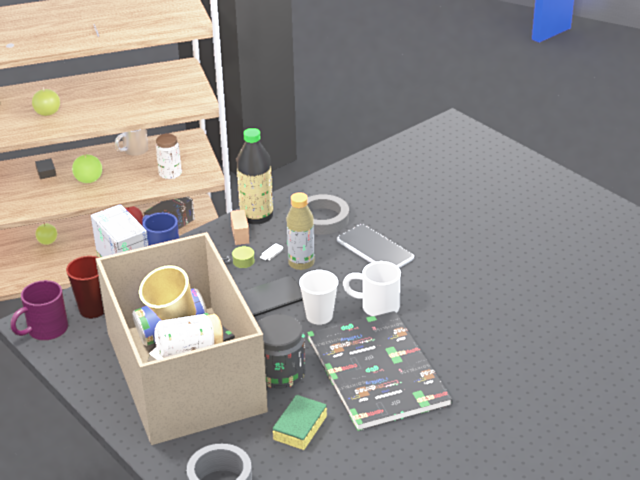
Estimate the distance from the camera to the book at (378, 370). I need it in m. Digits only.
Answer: 2.07
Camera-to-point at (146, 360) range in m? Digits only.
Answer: 2.11
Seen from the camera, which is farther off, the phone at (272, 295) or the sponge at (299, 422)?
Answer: phone
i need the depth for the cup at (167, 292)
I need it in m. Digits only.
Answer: 2.02
